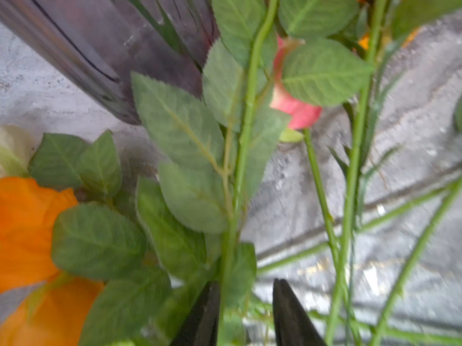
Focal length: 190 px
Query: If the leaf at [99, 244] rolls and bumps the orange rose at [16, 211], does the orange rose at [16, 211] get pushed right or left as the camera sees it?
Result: Left
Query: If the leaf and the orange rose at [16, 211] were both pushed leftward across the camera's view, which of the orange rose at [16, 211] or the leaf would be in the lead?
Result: The orange rose
